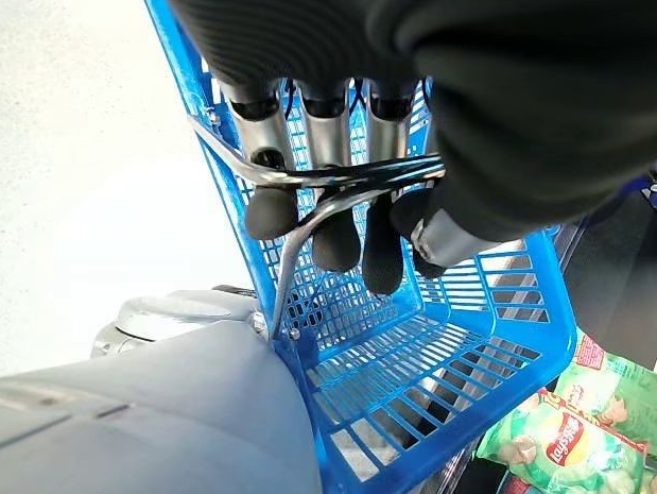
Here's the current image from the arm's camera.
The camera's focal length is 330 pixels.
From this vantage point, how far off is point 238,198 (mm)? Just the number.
225
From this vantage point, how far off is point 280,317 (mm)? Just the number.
205
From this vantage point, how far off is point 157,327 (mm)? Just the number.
297
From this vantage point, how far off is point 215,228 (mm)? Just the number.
852
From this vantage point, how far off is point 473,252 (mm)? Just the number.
96
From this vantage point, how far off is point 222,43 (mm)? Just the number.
74
